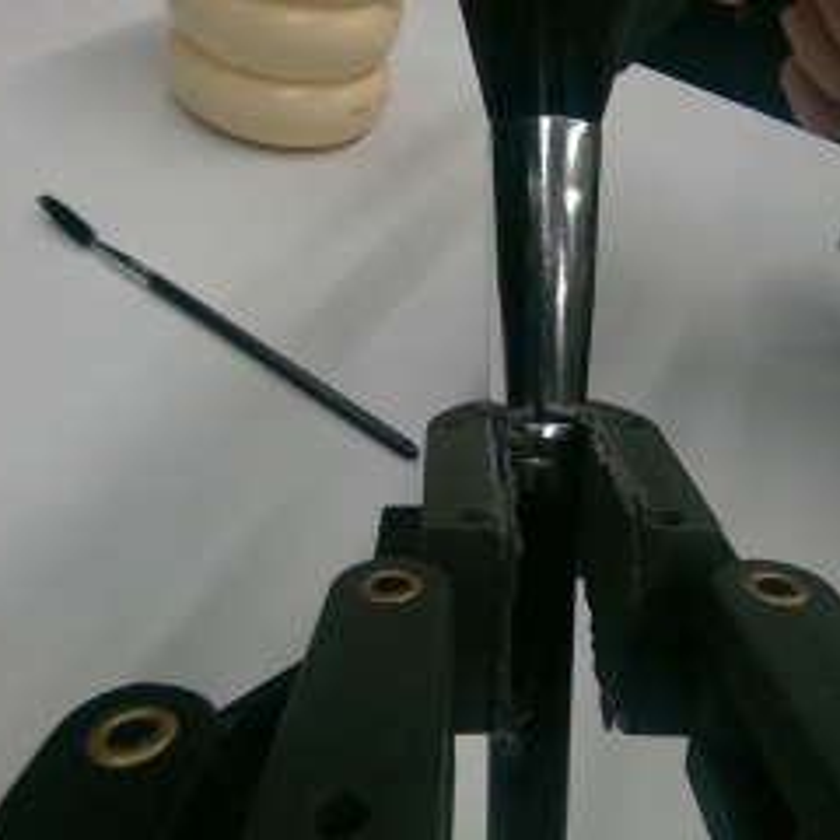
Prompt: Which half of the picture would contain the silver ferrule, right or left, after a flip that keeps the top and bottom edges where they are?
[A] left
[B] right
Response: [A]

Prompt: Is less or more of the silver ferrule found on the photo's right half than on its left half?
[A] less
[B] more
Response: [B]

